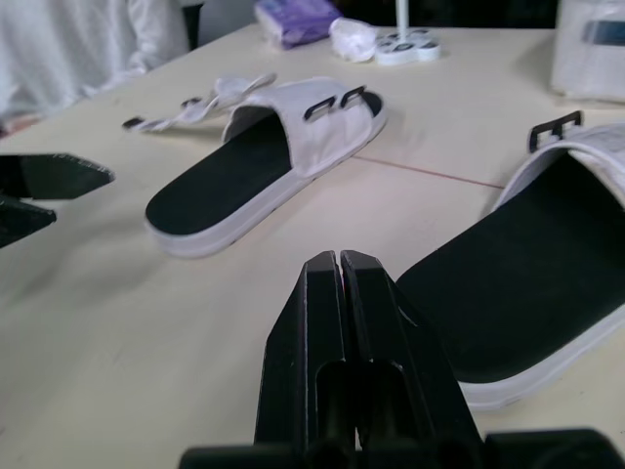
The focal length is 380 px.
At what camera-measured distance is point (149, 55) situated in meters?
0.805

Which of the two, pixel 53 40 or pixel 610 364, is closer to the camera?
pixel 610 364

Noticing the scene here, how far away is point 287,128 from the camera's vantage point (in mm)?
293

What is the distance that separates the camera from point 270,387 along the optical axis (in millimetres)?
62

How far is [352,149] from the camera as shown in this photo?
324 mm

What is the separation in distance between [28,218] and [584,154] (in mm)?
267

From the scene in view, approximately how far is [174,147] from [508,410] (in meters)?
0.363

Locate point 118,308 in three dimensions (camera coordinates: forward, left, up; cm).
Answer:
(25.2, 12.7, -4.8)

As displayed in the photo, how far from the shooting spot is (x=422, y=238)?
259 millimetres

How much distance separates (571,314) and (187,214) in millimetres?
239

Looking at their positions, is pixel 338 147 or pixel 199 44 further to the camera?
pixel 199 44

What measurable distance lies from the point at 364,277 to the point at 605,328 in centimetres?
15.8

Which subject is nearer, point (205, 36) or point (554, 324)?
point (554, 324)

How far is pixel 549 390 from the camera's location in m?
0.170

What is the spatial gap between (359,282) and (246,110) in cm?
28.4

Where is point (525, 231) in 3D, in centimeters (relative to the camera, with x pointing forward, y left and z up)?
(20.9, -11.9, 0.3)

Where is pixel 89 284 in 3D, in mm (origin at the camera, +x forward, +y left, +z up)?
(272, 158, -35)

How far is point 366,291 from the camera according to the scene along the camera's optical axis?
73 millimetres

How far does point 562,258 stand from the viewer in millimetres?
192

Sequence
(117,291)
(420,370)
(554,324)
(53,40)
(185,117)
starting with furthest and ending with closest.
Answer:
(53,40), (185,117), (117,291), (554,324), (420,370)

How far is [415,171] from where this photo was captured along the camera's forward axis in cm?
31.6

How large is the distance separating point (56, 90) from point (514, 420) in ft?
3.259

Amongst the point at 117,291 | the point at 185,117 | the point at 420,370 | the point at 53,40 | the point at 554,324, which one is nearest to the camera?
the point at 420,370
